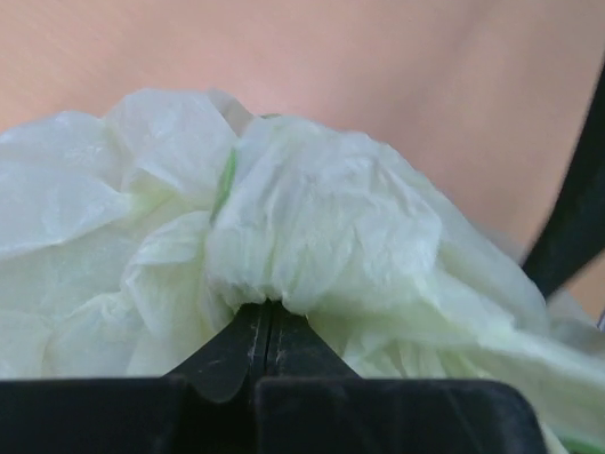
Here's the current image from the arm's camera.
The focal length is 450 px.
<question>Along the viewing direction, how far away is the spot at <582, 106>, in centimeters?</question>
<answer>39 cm</answer>
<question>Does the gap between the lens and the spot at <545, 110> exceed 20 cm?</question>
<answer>yes</answer>
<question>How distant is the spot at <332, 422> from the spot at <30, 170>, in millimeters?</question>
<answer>214 mm</answer>
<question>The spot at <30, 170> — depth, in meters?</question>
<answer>0.20 m</answer>
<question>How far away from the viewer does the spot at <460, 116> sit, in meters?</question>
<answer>0.35 m</answer>
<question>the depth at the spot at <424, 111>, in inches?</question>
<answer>13 in</answer>
